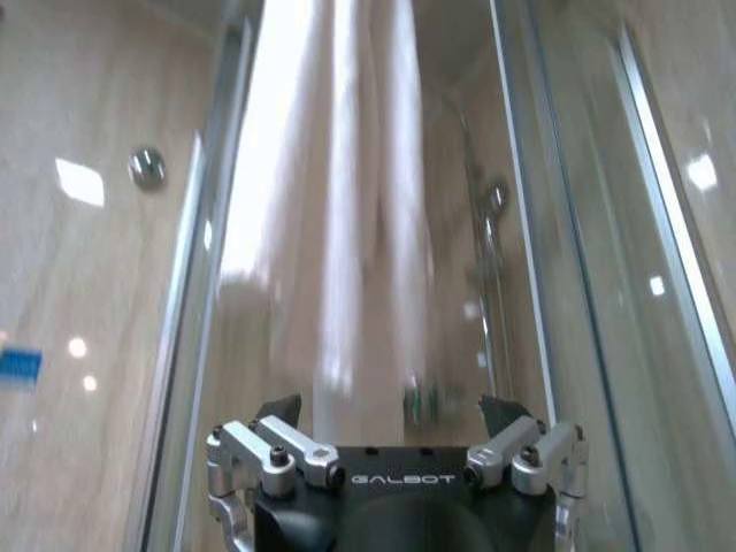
Of the spot at pixel (29, 515) and the white towel located at (334, 196), the one nearer the lens is the white towel located at (334, 196).
In the real scene, the spot at pixel (303, 144) and the white towel located at (334, 196) are separated by 4.7 centimetres, point to point.
The distance of the spot at pixel (29, 515) from the small round fitting located at (146, 168) is about 59.5 centimetres.
The camera is separated from the spot at pixel (47, 384) by 75.8 centimetres.
The distance between the lens and the spot at pixel (168, 50) is 100.9 centimetres.
The distance from the spot at pixel (107, 93) to the spot at pixel (121, 86) is 3.4 centimetres.
In this photo, of the spot at pixel (303, 144) and the small round fitting located at (146, 168), the one closer to the camera is the spot at pixel (303, 144).
From the viewpoint of this photo, the spot at pixel (121, 86) is 94.9 centimetres away.
